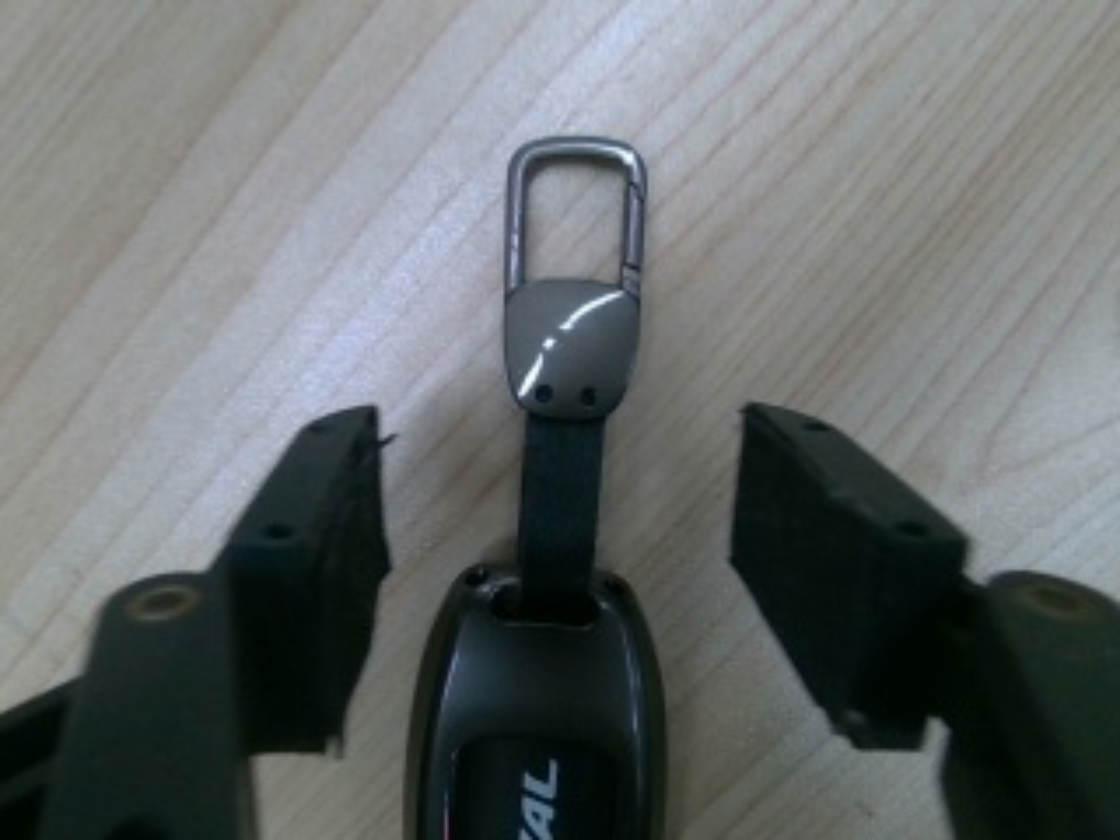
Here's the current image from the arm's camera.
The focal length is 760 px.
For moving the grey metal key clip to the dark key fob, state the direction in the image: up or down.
Down.
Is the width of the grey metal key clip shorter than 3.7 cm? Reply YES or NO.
YES.
